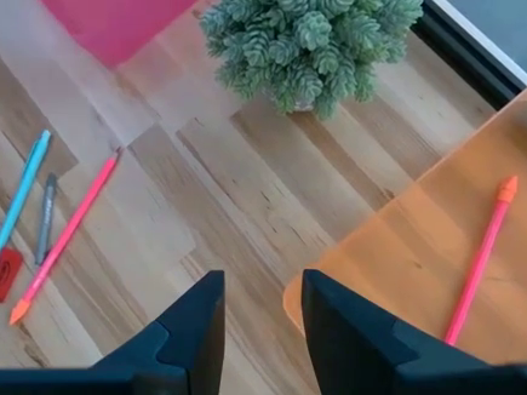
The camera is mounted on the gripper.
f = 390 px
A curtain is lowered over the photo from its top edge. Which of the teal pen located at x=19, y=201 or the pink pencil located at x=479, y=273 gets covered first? the teal pen
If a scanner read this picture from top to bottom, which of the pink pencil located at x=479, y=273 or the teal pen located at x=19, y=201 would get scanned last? the pink pencil
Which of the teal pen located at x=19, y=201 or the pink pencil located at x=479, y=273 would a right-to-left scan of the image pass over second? the teal pen
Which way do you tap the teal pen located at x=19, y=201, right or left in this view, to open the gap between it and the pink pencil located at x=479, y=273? left
